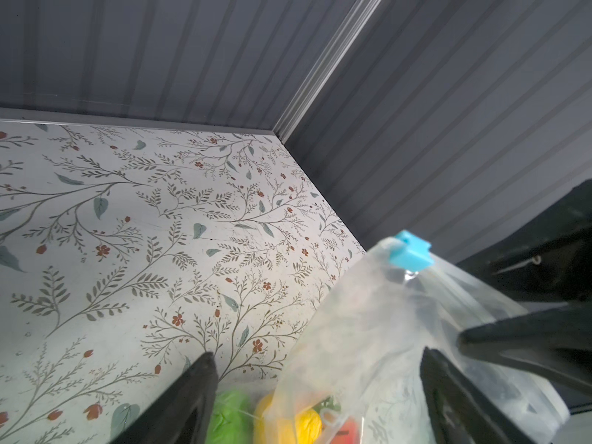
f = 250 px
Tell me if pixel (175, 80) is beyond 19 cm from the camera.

yes

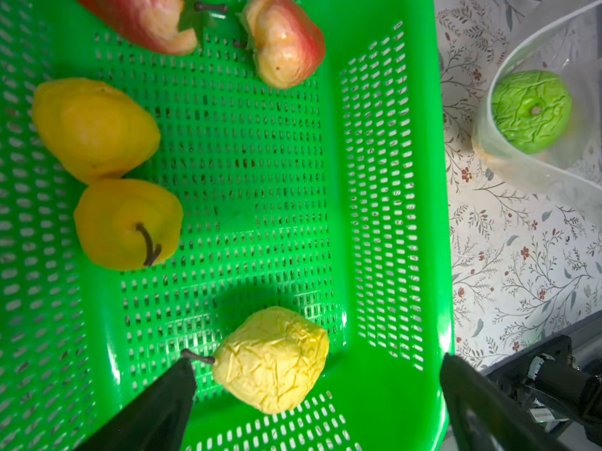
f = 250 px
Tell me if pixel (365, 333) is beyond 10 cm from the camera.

yes

